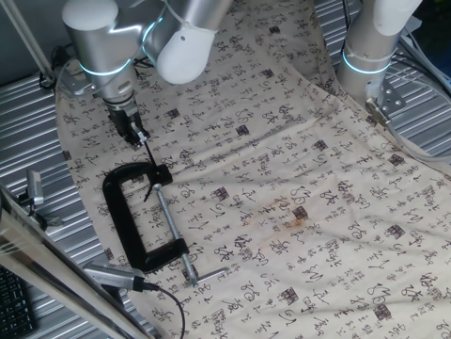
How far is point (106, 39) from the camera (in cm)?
77.3
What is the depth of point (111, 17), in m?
0.749
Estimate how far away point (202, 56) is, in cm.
78.5
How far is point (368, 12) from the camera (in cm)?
95.5
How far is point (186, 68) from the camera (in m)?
0.783
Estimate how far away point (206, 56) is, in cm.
79.3
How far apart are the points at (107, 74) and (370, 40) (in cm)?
59.0
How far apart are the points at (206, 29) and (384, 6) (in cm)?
39.8
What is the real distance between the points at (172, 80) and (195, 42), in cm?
8.6
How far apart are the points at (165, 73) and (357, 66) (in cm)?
52.9
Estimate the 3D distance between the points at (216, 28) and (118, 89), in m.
0.262
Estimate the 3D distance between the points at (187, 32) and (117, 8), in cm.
13.6
